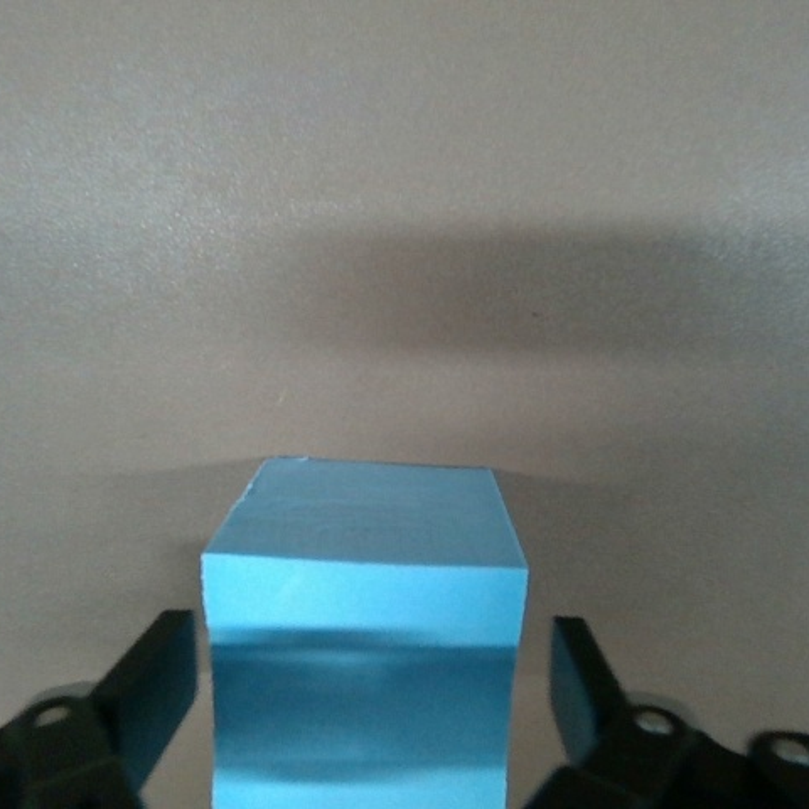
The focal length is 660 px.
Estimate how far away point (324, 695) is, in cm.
11.9
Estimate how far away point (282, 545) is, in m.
0.118
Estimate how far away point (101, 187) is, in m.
0.153
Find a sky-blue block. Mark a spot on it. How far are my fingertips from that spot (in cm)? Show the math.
Where the fingertips would meet: at (373, 658), depth ≈ 16.4 cm
Sky-blue block: at (366, 582), depth ≈ 11.4 cm
Forward = object depth - fingertip depth = 11.4 - 16.4 = -5.0 cm
Right of the fingertips ≈ 0.2 cm
Down from the fingertips ≈ -3.2 cm
Total distance = √(forward² + right² + down²) = √((-5.0)² + 0.2² + (-3.2)²) = 5.9 cm
